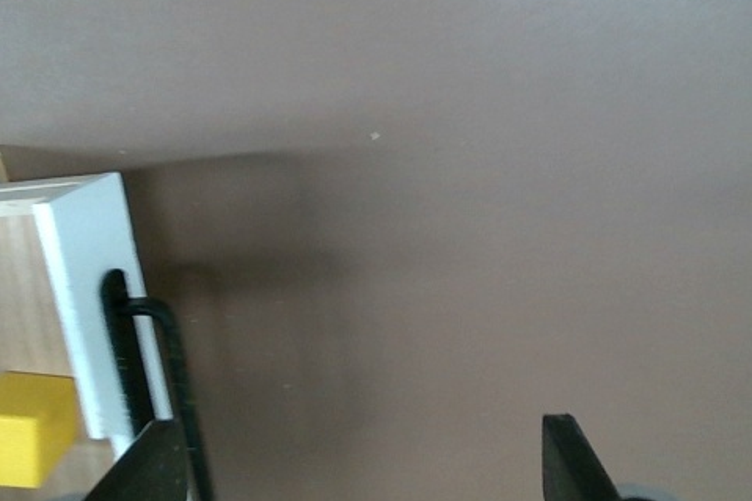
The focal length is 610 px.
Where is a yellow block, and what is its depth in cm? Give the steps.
Location: (14, 431)
Opposite edges: (10, 486), (17, 373)
Size in pixels = √((17 - 10)² + (486 - 373)²) = 113 px
Actual size ≈ 7.0 cm
Depth = focal length × actual size / size in pixels = 610 × 7.0 / 113 = 37.8 cm
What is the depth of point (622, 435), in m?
0.537
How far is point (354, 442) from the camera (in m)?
0.555
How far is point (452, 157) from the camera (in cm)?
48.3
